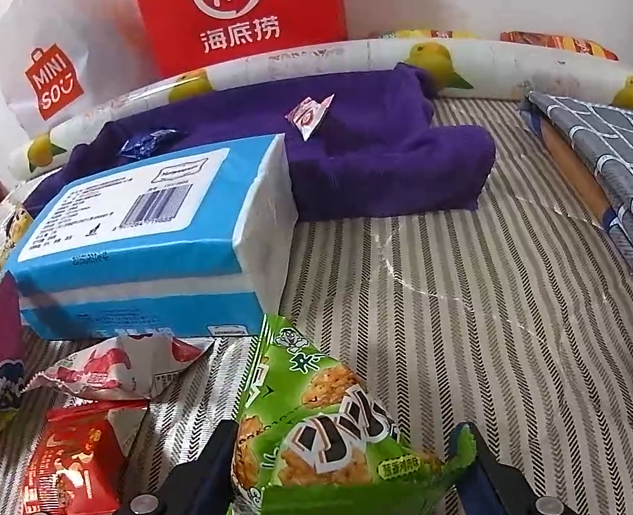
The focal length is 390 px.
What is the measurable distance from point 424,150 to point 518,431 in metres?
0.146

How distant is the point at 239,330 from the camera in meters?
0.167

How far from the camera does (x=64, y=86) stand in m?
0.401

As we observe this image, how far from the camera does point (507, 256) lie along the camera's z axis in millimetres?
186

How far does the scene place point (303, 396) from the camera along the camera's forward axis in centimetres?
9.5

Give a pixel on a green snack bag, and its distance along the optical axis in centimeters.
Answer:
(320,455), 8.0 centimeters

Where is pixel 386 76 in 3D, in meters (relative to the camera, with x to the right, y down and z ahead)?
(0.062, -0.177, 0.343)

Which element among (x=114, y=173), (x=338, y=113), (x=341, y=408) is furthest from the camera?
(x=338, y=113)

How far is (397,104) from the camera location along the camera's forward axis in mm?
300

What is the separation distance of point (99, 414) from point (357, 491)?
112 millimetres

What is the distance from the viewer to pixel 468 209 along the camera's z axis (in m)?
0.218

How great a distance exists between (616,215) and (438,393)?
6.41 inches

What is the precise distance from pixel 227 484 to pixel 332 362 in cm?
4.4

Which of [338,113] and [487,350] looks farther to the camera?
[338,113]

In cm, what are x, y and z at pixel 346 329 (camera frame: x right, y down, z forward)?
(1.3, 3.1, 16.5)

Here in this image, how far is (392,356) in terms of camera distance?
0.151 metres

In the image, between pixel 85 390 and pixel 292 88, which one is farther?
pixel 292 88

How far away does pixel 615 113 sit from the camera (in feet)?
0.833
